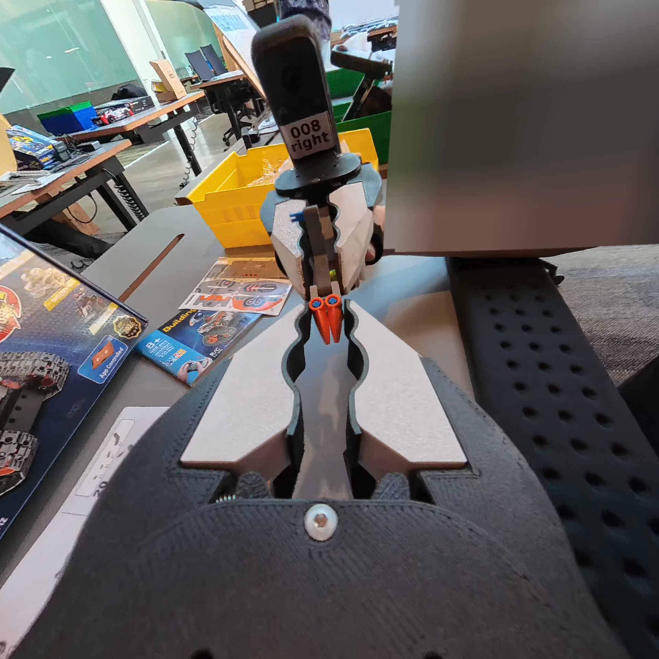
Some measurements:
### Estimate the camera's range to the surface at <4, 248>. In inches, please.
10.6 in.

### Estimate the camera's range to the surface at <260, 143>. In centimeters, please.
104.7 cm.

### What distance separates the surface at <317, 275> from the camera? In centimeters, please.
15.0 cm.

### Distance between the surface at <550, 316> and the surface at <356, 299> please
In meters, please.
0.202 m.

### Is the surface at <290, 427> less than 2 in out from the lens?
No.

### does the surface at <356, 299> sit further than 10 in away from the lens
Yes.

